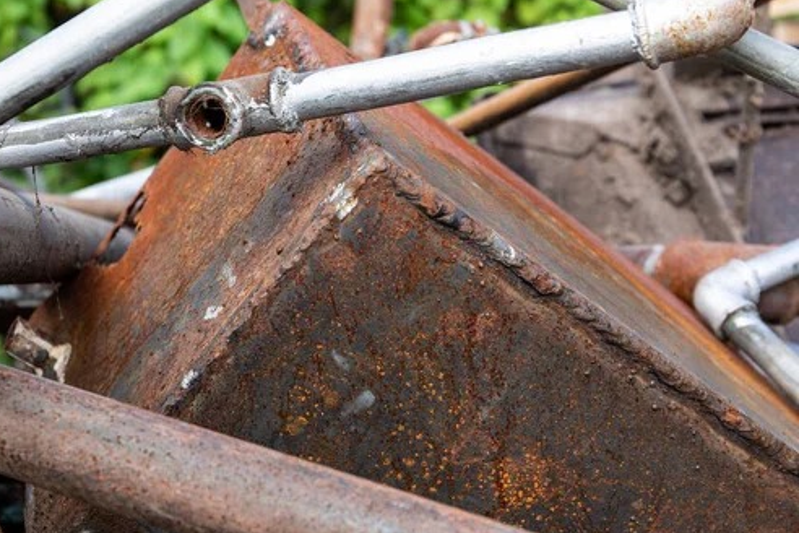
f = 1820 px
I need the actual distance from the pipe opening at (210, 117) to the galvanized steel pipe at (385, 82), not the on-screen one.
103 mm

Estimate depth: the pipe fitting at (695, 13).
987 mm

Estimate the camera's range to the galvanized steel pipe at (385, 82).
981 mm

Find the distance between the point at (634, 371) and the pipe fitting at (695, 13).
198 mm

